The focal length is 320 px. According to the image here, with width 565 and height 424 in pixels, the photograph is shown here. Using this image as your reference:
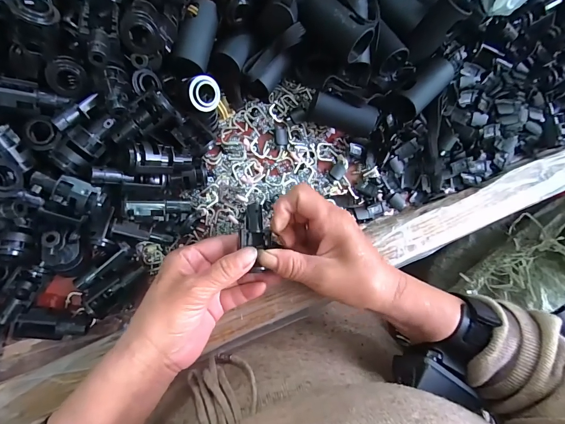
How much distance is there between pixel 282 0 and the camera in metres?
0.255

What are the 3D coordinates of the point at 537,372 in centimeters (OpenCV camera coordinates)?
(18.7, 11.8, 24.7)

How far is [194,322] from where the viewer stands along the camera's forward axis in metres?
0.215

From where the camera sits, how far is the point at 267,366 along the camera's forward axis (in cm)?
26.2

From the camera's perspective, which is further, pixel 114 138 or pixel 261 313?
pixel 261 313

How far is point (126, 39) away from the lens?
0.219 meters

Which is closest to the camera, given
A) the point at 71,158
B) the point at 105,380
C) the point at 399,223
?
the point at 105,380

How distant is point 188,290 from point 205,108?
14.2 cm

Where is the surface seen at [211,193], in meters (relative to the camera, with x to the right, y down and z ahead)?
(-0.069, -0.018, 0.299)

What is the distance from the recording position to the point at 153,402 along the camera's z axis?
220 millimetres

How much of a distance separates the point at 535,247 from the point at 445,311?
7.31 inches

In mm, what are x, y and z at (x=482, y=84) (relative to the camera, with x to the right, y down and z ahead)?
(207, -133, 338)

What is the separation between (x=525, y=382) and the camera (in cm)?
24.8

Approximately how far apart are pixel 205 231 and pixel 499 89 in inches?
13.40

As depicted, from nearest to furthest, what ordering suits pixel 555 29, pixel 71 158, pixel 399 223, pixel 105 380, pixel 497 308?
pixel 105 380, pixel 71 158, pixel 497 308, pixel 399 223, pixel 555 29

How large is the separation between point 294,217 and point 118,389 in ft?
0.547

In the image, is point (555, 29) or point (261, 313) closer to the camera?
point (261, 313)

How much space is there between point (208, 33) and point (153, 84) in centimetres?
6.4

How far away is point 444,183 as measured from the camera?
346mm

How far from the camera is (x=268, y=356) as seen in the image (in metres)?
0.274

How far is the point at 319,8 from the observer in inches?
10.32

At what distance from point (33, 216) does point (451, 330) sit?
1.104 ft

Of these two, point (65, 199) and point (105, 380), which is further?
point (65, 199)
